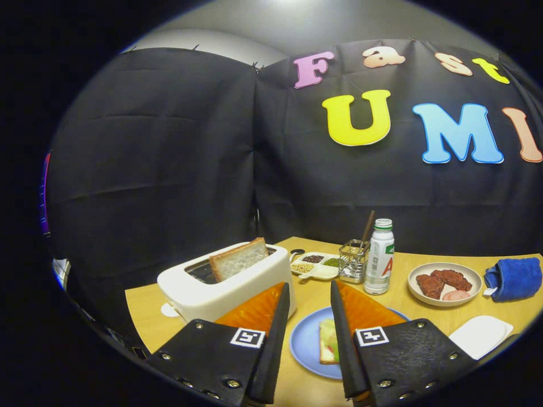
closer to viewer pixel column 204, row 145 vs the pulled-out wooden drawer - no pulled-out wooden drawer visible
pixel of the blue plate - column 303, row 346
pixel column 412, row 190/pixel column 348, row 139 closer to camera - pixel column 412, row 190
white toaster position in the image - column 208, row 294
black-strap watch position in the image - not in frame
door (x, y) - door not visible
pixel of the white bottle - column 381, row 257
